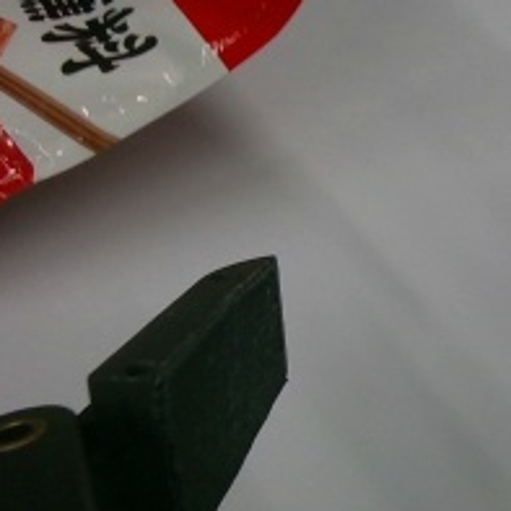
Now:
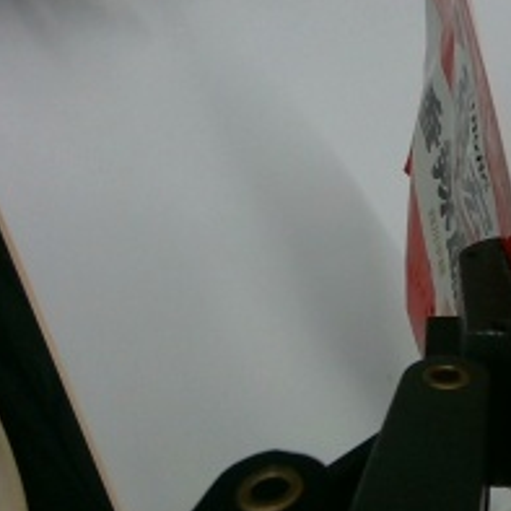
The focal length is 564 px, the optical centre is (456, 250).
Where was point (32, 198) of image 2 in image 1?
out of view
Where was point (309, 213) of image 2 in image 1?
[330, 267]
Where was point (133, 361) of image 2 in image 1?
out of view
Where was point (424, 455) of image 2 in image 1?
on the gripper
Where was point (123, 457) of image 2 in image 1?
out of view
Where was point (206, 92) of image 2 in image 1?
hidden
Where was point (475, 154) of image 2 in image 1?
moved
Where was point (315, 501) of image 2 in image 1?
on the gripper
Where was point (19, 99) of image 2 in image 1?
out of view
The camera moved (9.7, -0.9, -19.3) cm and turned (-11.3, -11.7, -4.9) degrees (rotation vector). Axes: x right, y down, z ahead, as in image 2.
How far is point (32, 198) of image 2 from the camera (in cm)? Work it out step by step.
In image 1: out of view, so can't triangulate
Depth by eye ≈ 36.7 cm
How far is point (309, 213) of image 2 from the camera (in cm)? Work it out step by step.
In image 1: (330, 267)
Lens distortion: small
Without the rotation = (330, 267) rotated by (11.3, 11.7, 4.9) degrees = (450, 150)
Disparity in x = 450 - 309 = 141 px
Pixels from centre = 450 - 456 = -6 px
Depth = (focal length · move right - pixels from centre · move ahead) / disparity = (564 · 9.7 - (-6) · (-19.3)) / 141 = (5470.8 - 115.8) / 141 = 5355 / 141 = 38.0 cm
